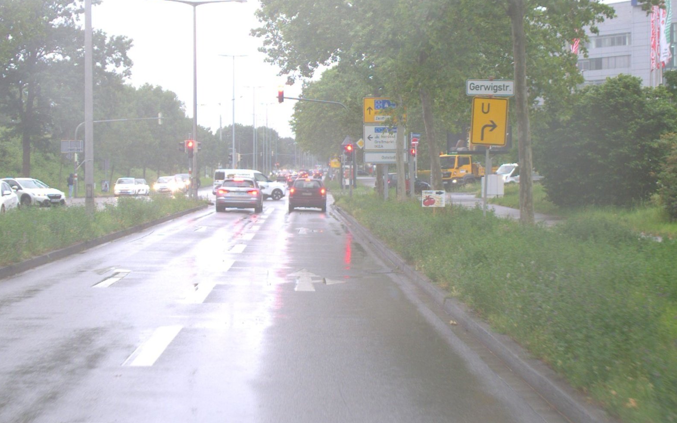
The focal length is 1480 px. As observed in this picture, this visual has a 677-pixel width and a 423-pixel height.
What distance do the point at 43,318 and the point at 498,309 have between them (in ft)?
15.8

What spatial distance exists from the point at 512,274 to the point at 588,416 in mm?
5761

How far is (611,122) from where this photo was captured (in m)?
55.1

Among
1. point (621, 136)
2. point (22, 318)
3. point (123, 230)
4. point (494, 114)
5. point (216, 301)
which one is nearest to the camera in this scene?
point (22, 318)

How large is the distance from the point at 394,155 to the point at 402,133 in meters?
1.03

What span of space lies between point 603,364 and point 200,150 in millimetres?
62209

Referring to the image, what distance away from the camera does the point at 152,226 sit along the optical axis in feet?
130

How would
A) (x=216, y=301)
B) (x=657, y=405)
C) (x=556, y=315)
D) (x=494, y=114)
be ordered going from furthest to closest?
1. (x=494, y=114)
2. (x=216, y=301)
3. (x=556, y=315)
4. (x=657, y=405)

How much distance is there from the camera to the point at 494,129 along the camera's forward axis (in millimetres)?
22948

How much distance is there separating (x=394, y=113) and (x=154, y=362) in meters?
54.0

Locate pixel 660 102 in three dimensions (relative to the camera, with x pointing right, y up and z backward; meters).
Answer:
(11.90, 4.00, -54.69)

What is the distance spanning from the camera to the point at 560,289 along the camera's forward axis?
13142 millimetres

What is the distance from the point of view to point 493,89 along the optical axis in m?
22.9

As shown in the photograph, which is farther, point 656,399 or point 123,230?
point 123,230

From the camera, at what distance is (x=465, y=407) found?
23023 millimetres

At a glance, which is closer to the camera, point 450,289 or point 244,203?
point 450,289

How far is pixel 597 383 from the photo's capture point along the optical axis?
31.3ft

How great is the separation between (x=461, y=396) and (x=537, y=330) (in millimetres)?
10376

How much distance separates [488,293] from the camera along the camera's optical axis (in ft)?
49.5

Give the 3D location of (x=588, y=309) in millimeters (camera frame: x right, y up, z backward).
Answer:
(1799, -704, -10665)

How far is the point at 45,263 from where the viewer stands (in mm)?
23862

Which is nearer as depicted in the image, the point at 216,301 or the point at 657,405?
the point at 657,405

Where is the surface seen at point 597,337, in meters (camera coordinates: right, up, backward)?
(1.82, -0.88, -10.45)
